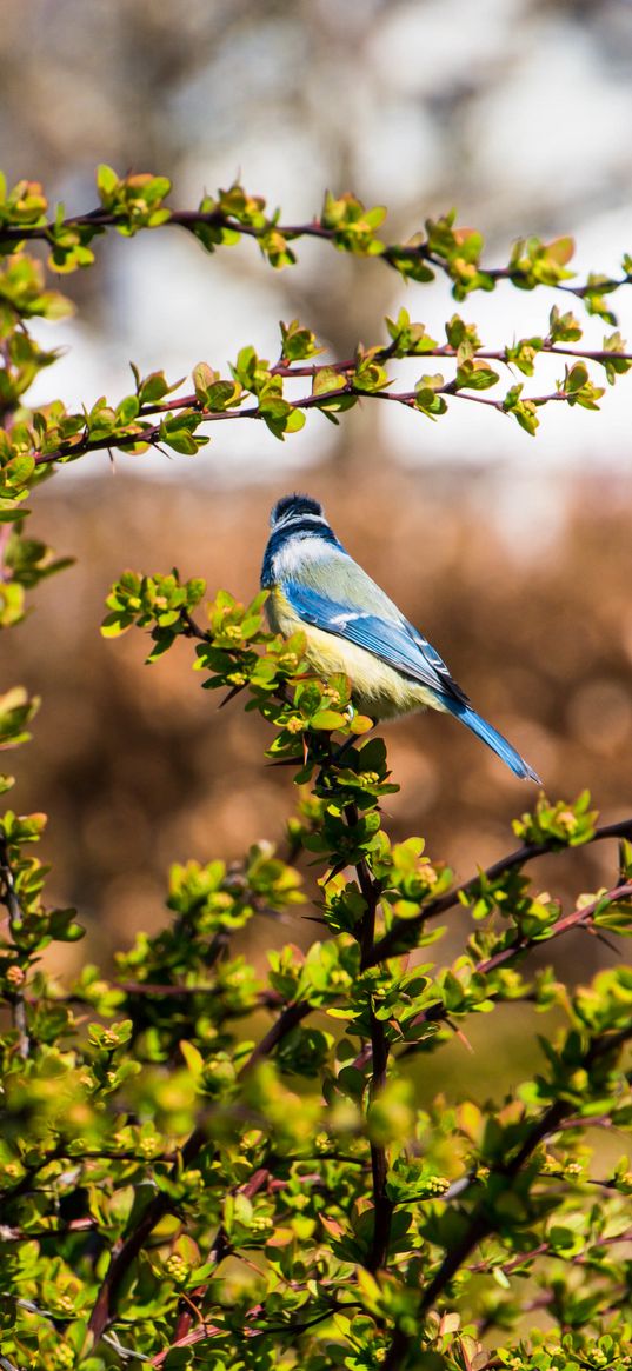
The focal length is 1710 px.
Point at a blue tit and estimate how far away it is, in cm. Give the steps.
Location: (359, 626)
Edges: (272, 512), (534, 780)
Apparent size = √((534 - 272)² + (780 - 512)²) = 375 px
Actual size ≈ 11.0 cm
Depth = focal length · actual size / apparent size = 1710 · 11.0 / 375 = 50.2 cm
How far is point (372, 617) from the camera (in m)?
0.504
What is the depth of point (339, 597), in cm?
50.3
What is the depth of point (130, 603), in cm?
33.8
